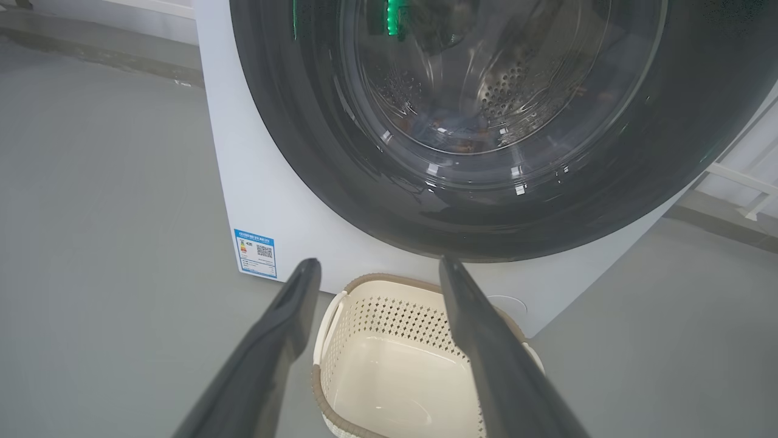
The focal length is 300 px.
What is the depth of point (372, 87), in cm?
33.1
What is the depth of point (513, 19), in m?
0.277
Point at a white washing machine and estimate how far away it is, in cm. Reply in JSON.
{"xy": [517, 174], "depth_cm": 36.0}
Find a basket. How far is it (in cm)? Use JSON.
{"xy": [392, 384], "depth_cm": 48.9}
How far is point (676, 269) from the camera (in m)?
0.848
